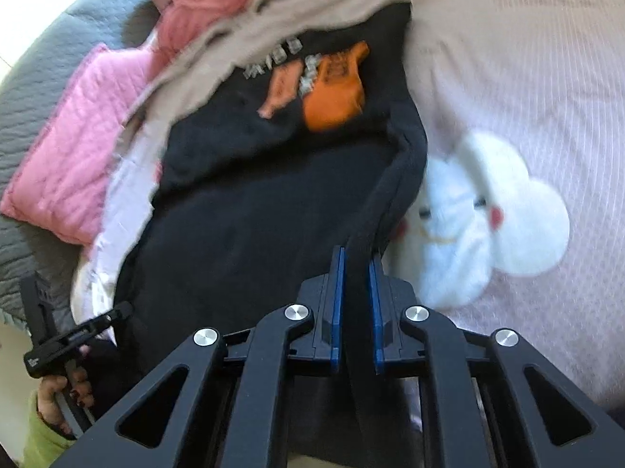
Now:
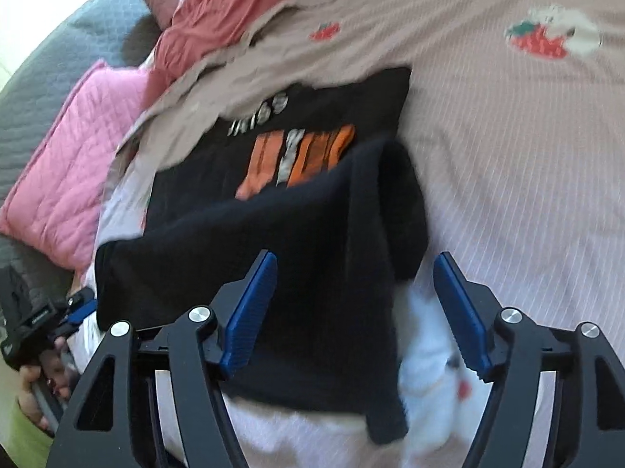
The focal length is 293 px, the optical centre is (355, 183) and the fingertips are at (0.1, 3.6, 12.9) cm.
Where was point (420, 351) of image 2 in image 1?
[447, 200]
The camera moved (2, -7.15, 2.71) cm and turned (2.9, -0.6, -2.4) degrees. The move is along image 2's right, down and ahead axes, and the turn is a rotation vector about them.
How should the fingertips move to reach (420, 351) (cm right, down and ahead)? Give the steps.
In image 1: (447, 200)
Lens distortion: too large to triangulate
Depth by eye: about 13.8 cm
Right of the camera: about 3.5 cm
Down from the camera: about 9.2 cm
From the fingertips = (right, down, depth) - fingertips = (3.5, 9.2, 13.8) - (0.1, 3.6, 12.9) = (3.4, 5.6, 0.9) cm
Between the fingers? no
